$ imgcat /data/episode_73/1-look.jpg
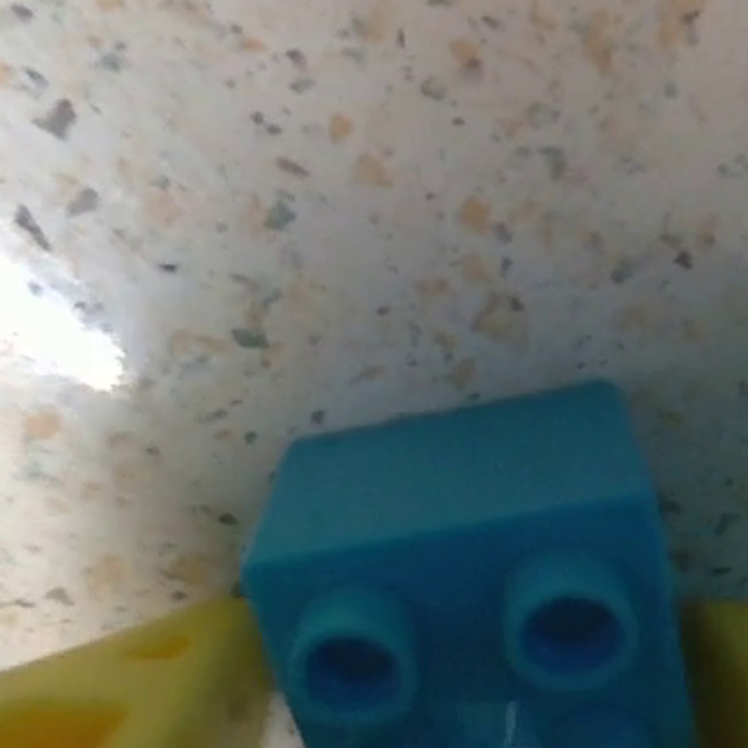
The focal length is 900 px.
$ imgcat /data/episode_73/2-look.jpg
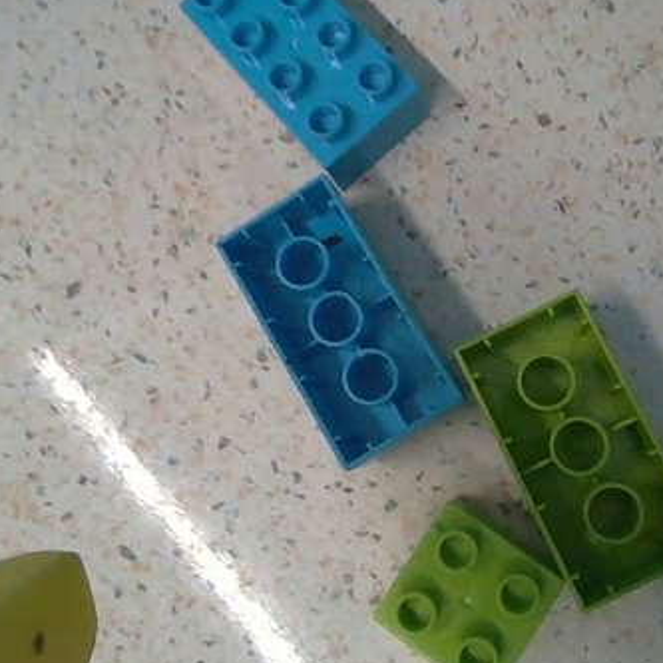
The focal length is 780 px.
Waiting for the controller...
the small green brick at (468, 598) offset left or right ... right by 0.6 centimetres
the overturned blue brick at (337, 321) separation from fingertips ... 10.5 centimetres
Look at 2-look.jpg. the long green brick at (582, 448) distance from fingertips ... 9.1 centimetres
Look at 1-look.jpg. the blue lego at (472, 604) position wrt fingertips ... left by 0.1 centimetres, up by 2.2 centimetres, back by 1.6 centimetres
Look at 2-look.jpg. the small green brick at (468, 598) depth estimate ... 17.2 centimetres
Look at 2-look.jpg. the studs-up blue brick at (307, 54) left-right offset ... left by 3.4 centimetres
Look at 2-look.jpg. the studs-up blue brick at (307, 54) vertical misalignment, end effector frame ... up by 4.1 centimetres
